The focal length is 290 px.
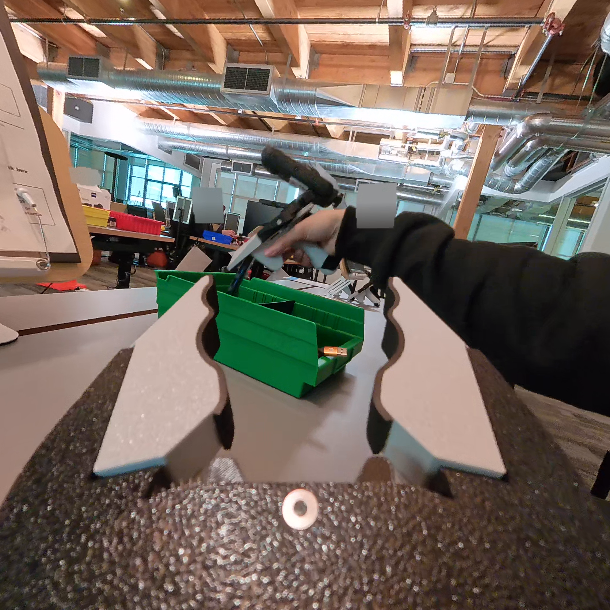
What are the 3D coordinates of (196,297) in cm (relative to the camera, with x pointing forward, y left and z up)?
(11.2, 4.2, 0.3)

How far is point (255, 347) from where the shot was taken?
380 mm

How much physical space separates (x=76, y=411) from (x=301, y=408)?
11.73 inches

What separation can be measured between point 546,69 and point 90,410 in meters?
4.75

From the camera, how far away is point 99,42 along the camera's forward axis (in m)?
4.72

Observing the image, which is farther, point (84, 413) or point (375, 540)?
point (84, 413)

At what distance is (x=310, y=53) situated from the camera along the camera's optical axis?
3.87m

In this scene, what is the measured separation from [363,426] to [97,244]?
2025mm

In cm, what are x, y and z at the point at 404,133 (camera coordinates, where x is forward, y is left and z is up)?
(470.0, -156.3, 271.5)

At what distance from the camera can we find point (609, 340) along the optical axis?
10.44 inches

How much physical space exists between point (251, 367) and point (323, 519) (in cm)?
35.1

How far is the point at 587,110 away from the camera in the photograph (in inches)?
108.80

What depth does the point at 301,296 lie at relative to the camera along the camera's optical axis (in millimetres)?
572

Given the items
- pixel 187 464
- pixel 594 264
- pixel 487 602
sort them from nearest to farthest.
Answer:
pixel 487 602 → pixel 187 464 → pixel 594 264

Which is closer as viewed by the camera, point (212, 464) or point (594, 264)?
point (212, 464)

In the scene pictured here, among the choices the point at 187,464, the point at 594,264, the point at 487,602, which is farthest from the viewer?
the point at 594,264

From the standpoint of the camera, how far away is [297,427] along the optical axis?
1.014ft

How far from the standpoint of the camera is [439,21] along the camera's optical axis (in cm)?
239.7

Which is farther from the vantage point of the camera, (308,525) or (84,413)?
(84,413)

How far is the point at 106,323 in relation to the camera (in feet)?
1.55

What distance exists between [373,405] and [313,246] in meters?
0.38

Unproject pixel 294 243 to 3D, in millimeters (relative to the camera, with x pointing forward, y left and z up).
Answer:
(435, 16, 90)

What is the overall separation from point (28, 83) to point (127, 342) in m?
0.35
